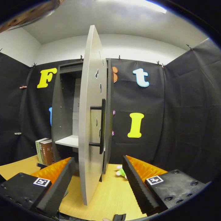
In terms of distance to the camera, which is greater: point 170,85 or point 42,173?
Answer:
point 170,85
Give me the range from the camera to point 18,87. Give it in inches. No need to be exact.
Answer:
34 in
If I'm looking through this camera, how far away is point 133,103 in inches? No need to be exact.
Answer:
41 in
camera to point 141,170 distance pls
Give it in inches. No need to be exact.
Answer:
4 in
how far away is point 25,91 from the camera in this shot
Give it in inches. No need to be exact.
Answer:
38 in
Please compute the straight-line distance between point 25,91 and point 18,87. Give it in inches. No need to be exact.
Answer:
5 in
